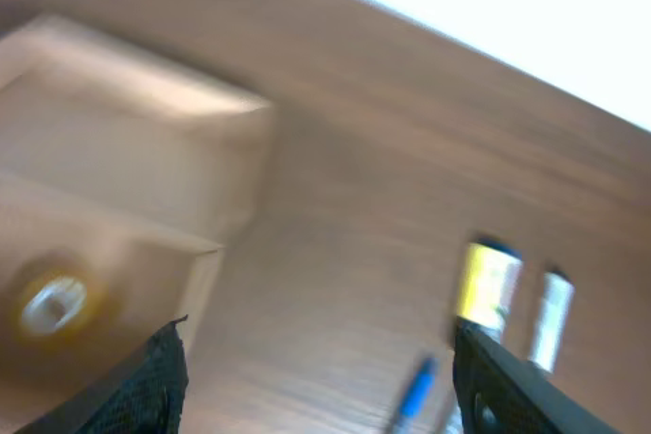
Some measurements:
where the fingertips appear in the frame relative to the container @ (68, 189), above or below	below
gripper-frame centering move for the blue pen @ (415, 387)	right: 8.4 cm; down: 26.3 cm
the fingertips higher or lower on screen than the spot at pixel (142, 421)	higher
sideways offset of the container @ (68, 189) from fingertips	left: 20.3 cm
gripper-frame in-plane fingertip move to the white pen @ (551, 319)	right: 23.2 cm; down: 23.7 cm
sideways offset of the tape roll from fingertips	left: 20.6 cm
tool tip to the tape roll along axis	19.4 cm
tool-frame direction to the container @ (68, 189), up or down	down
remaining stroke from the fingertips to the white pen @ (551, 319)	28.2 cm
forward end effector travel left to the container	24.2 cm
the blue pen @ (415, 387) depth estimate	40.4 cm
